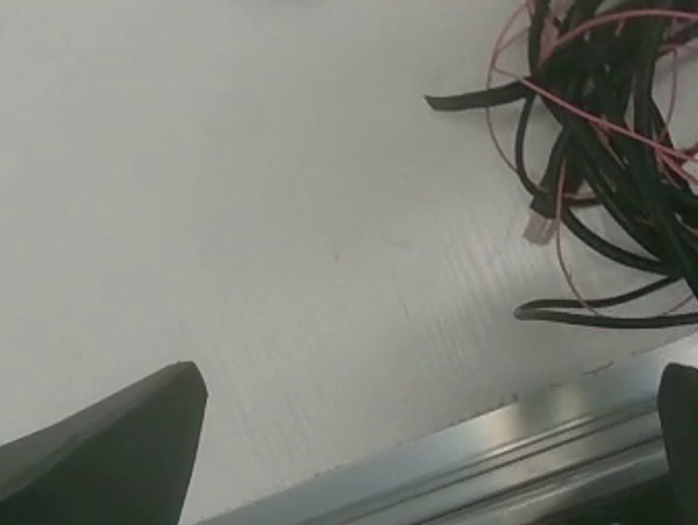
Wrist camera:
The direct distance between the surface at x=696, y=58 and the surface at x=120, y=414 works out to 28.1 cm.
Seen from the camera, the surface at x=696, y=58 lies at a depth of 31.1 cm.
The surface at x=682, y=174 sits 29.3 cm from the camera.
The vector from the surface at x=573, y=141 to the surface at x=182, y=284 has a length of 19.2 cm.
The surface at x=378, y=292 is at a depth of 35.4 cm.
